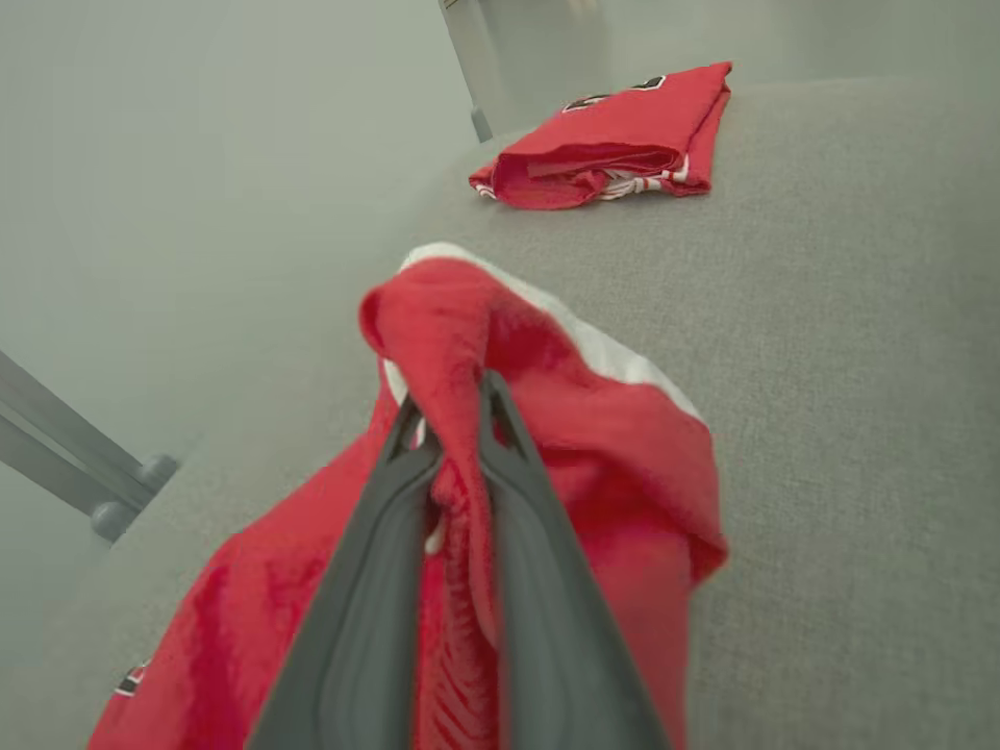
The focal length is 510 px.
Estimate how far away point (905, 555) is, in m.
0.173
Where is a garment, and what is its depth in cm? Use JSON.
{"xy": [625, 144], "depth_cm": 36.4}
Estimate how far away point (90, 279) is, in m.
0.556
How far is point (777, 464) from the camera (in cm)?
20.7
